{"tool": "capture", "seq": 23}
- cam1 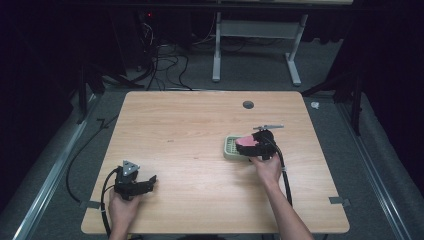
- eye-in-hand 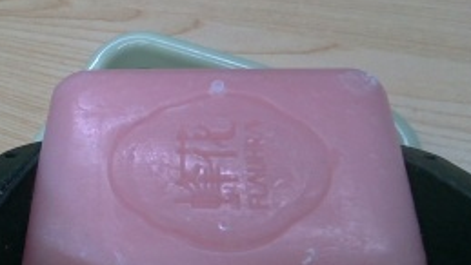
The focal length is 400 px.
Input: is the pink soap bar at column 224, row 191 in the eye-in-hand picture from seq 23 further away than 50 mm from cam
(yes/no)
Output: yes
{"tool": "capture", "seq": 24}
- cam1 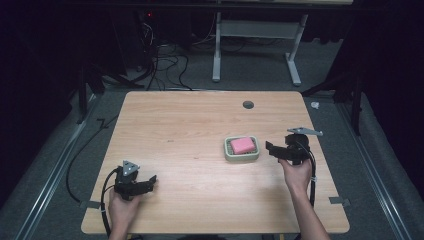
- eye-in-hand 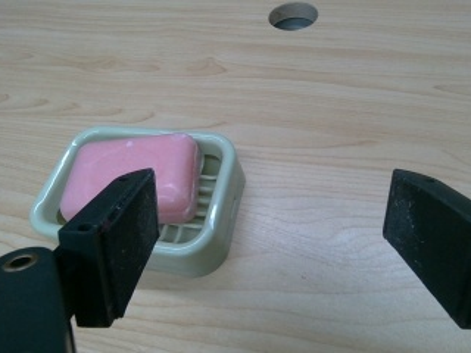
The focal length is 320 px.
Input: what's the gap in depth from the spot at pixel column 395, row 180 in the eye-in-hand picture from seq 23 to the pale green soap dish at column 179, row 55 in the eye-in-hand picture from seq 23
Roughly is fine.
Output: It's 73 mm farther away.
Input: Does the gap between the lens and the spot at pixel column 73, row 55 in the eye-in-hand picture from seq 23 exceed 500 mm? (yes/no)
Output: no
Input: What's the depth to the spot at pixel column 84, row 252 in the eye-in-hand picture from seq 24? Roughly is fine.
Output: The depth is 67 mm.
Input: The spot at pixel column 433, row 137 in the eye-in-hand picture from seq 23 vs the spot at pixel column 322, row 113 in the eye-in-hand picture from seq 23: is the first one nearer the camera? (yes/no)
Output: no
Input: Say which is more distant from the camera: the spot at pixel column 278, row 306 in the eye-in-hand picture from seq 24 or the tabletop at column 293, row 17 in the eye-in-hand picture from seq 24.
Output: The tabletop at column 293, row 17 in the eye-in-hand picture from seq 24 is the more distant one.
